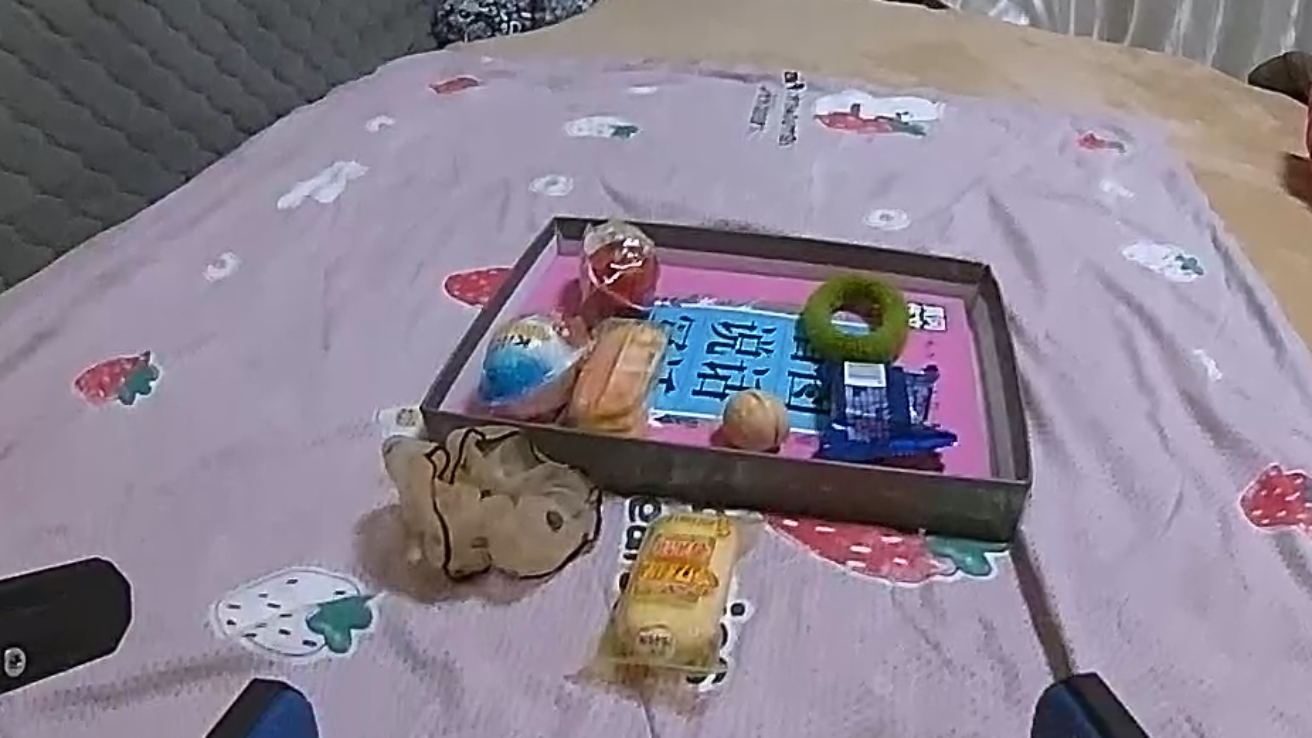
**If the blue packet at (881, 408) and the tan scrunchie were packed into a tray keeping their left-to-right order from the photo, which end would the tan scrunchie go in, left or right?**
left

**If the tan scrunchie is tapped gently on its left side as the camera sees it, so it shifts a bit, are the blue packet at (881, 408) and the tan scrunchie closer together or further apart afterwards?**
closer together

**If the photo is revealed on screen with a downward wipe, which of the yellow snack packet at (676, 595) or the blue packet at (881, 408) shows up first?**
the blue packet

